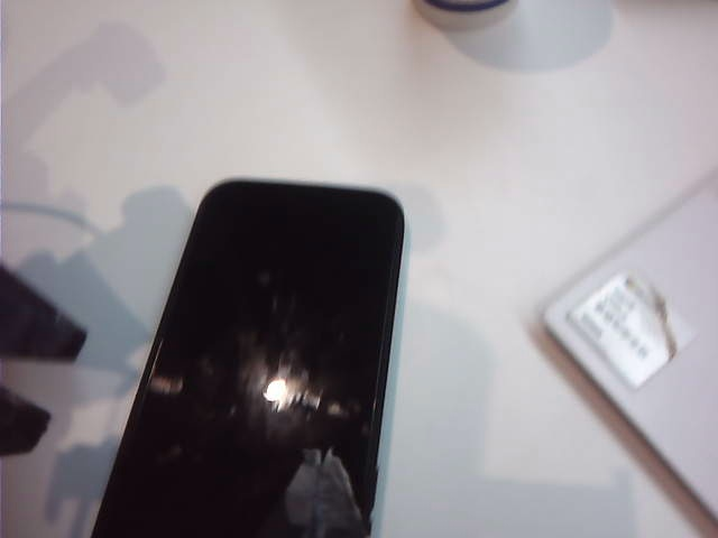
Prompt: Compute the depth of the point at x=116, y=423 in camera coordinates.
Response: Approx. 17.5 centimeters.

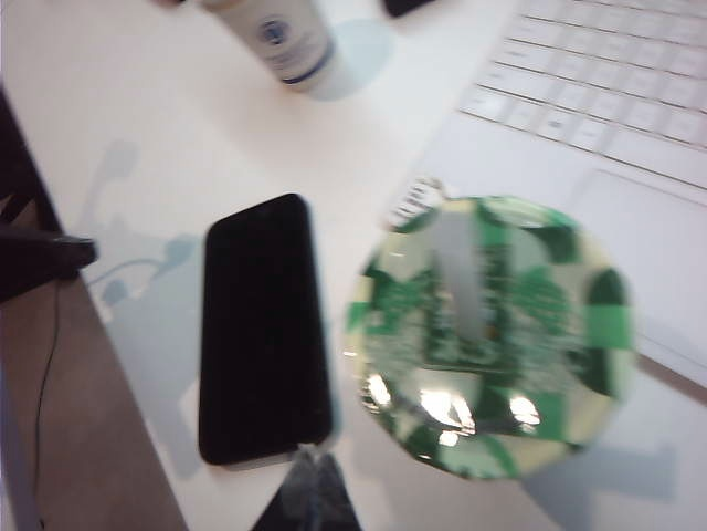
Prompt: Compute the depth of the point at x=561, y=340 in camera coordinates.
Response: Approx. 14.6 centimeters.

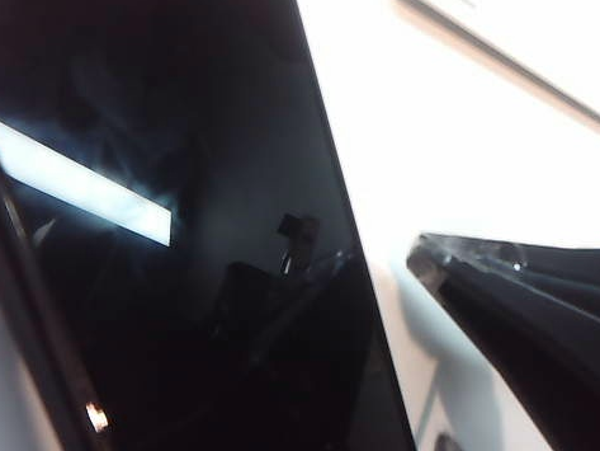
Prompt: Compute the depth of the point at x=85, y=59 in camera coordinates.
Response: Approx. 9.4 centimeters.

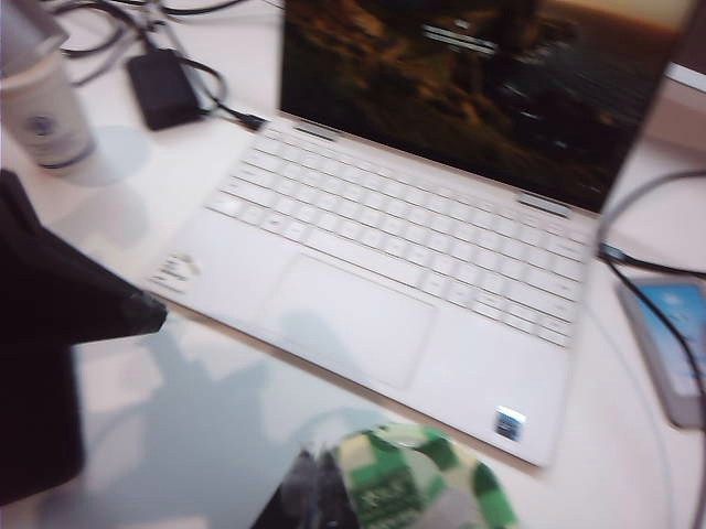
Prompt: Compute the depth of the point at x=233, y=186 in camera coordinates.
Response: Approx. 41.5 centimeters.

